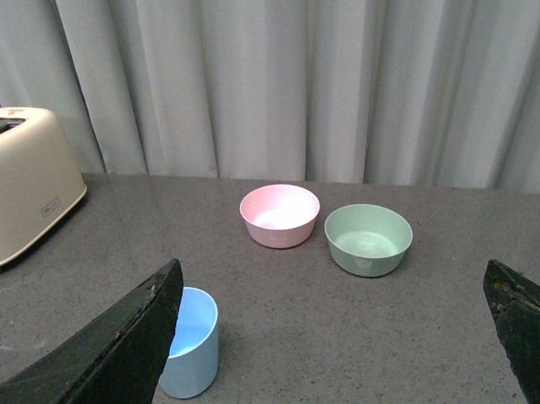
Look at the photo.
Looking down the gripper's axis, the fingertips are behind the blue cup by 12.0 centimeters.
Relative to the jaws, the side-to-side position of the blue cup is 10.2 centimeters to the left.
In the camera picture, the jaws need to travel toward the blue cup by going down.
